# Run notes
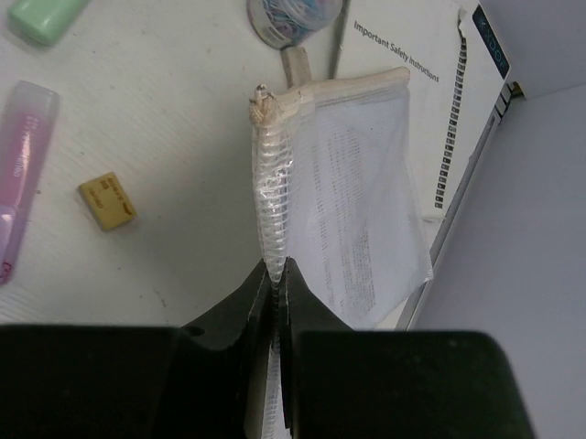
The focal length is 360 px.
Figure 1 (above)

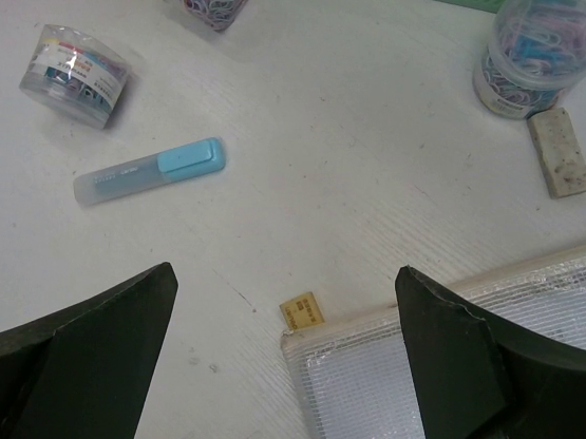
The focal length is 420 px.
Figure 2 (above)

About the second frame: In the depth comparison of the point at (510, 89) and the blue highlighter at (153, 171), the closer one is the point at (510, 89).
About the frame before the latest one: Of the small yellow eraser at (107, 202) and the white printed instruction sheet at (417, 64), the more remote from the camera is the white printed instruction sheet.
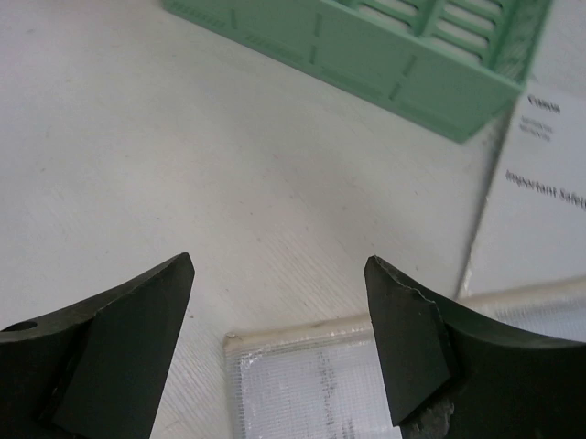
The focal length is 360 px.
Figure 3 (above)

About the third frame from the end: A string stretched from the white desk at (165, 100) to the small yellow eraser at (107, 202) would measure 8.5 cm.
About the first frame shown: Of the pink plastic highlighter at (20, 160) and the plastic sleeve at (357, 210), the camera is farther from the plastic sleeve.
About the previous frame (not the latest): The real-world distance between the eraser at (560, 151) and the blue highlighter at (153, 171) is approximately 27.0 cm.
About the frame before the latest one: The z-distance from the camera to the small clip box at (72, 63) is 28.6 cm.
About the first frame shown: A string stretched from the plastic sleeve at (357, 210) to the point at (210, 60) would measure 16.9 cm.
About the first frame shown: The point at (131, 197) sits 24.4 cm from the camera.
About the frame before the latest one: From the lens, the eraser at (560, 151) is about 24.9 cm away.
